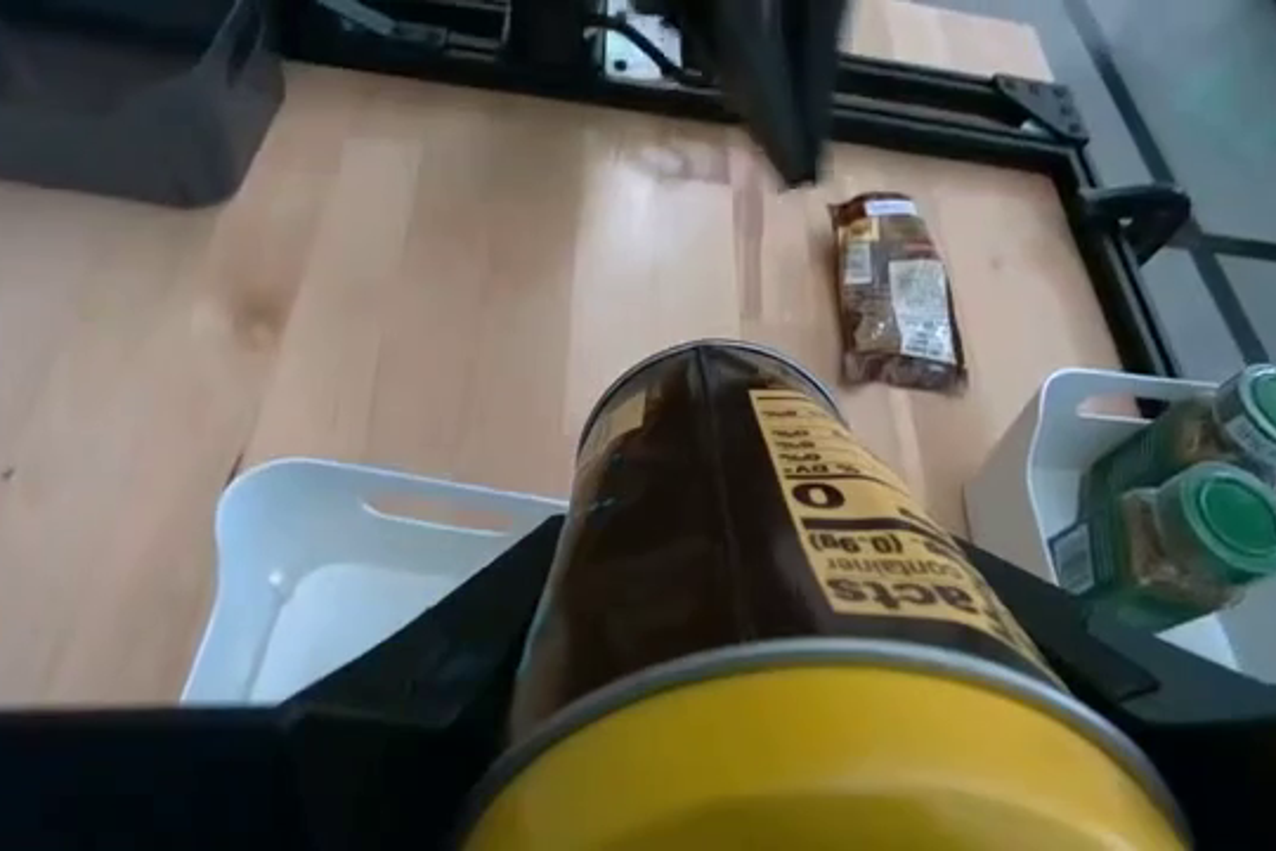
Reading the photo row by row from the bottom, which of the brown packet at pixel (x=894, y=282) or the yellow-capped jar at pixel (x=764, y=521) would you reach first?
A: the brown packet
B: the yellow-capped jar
B
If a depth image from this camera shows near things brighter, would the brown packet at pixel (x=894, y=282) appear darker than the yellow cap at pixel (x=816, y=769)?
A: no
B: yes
B
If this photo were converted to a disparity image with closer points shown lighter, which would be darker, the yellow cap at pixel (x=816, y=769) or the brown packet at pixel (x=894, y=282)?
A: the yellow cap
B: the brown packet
B
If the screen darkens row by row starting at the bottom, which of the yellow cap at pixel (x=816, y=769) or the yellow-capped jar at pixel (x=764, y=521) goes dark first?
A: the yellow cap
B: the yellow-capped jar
A
